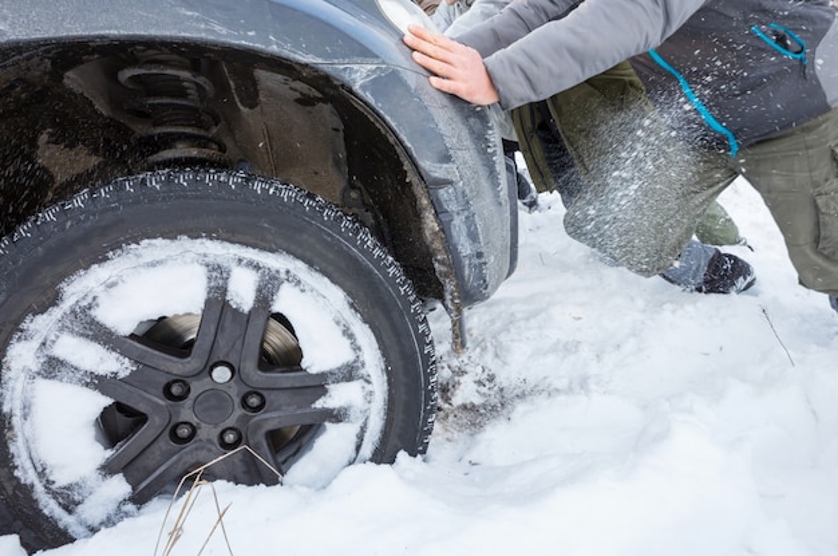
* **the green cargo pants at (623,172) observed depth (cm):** 167
